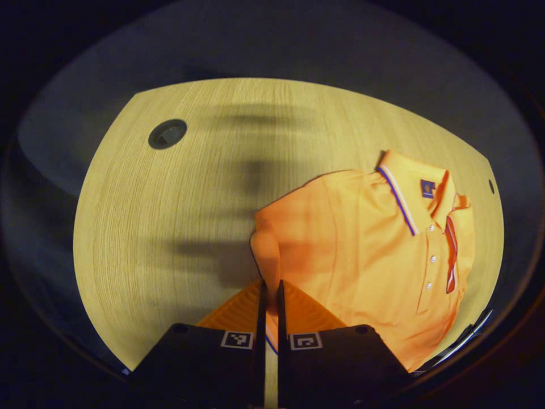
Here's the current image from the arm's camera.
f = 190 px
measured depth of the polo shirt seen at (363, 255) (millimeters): 174
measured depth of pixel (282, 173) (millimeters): 207
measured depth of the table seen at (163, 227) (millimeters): 182
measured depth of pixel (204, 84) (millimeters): 250
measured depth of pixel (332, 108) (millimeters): 244
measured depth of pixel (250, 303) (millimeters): 103
